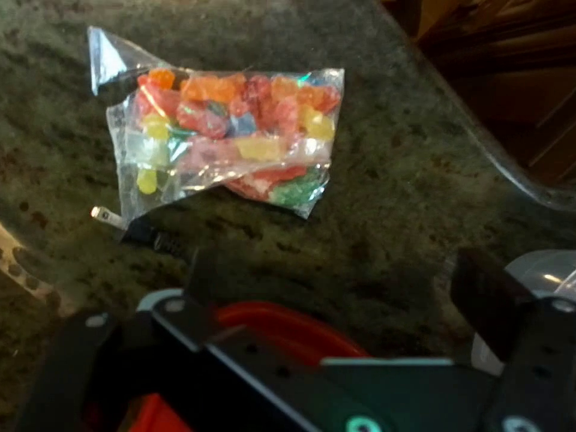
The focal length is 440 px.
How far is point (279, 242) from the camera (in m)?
0.276
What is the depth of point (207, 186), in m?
0.222
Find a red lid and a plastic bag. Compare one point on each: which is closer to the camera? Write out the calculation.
Red lid: pixel (301, 335), depth ≈ 28.0 cm
Plastic bag: pixel (231, 129), depth ≈ 22.8 cm
Depths: 22.8 < 28.0
Answer: plastic bag
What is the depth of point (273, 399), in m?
0.078
